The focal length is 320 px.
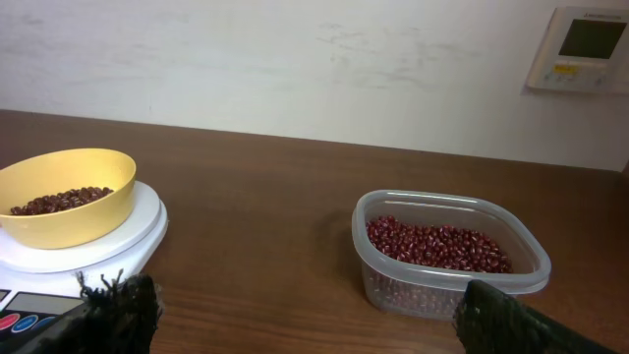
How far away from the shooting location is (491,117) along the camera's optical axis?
582 mm

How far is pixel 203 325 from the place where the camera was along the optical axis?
0.875 ft

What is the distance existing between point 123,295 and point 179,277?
0.827ft

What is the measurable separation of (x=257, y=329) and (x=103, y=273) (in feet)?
0.47

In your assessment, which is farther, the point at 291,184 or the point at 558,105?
the point at 558,105

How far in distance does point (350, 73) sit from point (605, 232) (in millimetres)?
441

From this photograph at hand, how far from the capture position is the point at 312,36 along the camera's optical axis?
537 millimetres

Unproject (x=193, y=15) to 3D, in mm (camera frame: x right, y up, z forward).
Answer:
(-200, 271, 534)

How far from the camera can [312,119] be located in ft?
2.00

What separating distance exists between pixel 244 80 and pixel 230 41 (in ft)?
0.22

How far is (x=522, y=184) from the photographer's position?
1.748 ft

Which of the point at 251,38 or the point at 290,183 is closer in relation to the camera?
the point at 290,183

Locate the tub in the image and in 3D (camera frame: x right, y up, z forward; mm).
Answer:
(447, 289), at (101, -84, 237)

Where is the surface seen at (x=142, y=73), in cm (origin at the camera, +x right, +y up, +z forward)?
(-31.5, 19.1, 58.8)

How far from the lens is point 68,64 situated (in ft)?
1.93

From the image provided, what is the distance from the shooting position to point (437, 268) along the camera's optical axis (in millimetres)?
239

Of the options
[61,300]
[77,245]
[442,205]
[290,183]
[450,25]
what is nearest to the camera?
[61,300]

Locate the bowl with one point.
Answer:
(68, 225)

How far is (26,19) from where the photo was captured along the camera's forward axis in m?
0.56

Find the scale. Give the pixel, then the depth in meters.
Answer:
[124, 241], 0.295 meters
